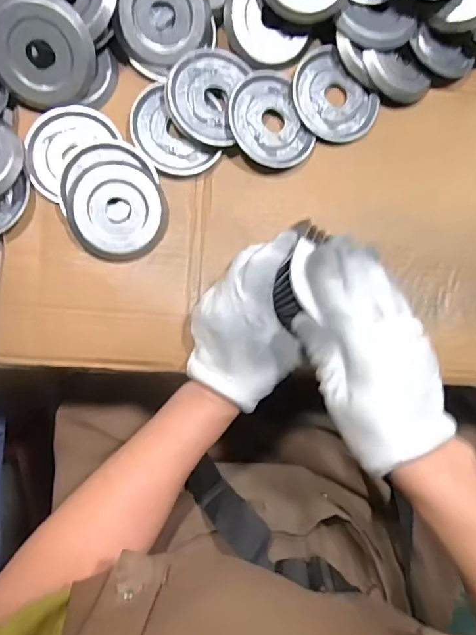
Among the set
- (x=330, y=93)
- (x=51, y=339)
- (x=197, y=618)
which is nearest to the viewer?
(x=197, y=618)

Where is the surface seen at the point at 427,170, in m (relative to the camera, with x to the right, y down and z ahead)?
(0.184, -0.143, 0.462)

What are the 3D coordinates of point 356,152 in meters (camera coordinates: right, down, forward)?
(0.113, -0.158, 0.455)

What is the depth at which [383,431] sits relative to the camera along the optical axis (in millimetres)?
308

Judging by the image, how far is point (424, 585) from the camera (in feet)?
1.526

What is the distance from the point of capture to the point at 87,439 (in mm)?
527

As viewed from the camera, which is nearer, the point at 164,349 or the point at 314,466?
the point at 164,349

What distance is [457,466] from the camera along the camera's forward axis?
0.316 meters

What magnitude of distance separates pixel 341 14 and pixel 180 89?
162 mm

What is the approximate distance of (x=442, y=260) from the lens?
1.521 ft

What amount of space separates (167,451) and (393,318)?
0.198m

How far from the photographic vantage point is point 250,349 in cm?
36.8

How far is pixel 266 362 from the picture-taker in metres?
0.374

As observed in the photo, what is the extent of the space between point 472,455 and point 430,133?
0.310 m

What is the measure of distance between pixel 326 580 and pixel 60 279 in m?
0.327

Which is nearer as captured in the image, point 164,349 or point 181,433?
point 181,433

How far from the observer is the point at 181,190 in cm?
43.4

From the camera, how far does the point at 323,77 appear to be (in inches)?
17.58

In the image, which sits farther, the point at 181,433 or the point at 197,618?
the point at 181,433

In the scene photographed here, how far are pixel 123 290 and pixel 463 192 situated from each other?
13.51 inches

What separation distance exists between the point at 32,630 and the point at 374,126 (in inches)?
18.68

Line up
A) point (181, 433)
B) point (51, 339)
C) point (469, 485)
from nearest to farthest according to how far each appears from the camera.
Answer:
point (469, 485)
point (181, 433)
point (51, 339)

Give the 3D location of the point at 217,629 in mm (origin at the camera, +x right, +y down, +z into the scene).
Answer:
(-11, 158, 235)
